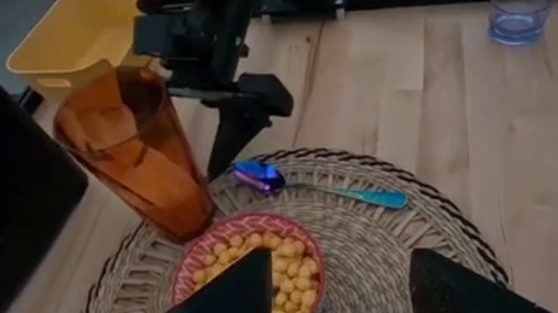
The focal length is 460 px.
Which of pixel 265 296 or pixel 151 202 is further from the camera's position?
pixel 151 202

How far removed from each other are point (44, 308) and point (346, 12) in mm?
532

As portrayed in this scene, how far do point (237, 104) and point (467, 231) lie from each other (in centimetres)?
23.4

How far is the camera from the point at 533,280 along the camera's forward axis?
1.194 feet

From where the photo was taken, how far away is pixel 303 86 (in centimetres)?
59.0

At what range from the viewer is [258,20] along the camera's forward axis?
709 millimetres

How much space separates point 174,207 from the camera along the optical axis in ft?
1.387

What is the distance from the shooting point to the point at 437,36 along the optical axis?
0.599m

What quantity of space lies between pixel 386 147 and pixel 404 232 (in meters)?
0.110

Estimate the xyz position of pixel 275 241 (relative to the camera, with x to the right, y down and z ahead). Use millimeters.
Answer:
(-3, 72, 386)

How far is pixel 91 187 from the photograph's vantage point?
21.97 inches

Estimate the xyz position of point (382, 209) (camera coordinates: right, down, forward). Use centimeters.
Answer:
(10.0, 5.2, 43.7)

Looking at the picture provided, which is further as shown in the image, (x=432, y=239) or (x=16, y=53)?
(x=16, y=53)

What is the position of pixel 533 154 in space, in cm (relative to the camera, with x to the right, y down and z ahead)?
(25.4, -0.2, 44.7)

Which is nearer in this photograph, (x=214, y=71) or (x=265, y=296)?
(x=265, y=296)

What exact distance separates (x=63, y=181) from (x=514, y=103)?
0.506 meters

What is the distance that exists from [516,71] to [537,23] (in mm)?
67

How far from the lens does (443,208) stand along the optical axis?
0.421m

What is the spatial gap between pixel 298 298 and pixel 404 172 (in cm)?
18.4

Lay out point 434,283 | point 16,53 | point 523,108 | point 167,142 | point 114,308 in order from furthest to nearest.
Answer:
point 16,53 → point 523,108 → point 114,308 → point 167,142 → point 434,283

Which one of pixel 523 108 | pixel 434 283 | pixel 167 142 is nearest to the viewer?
pixel 434 283

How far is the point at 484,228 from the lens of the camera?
1.328 feet

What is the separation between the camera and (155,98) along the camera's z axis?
15.81 inches
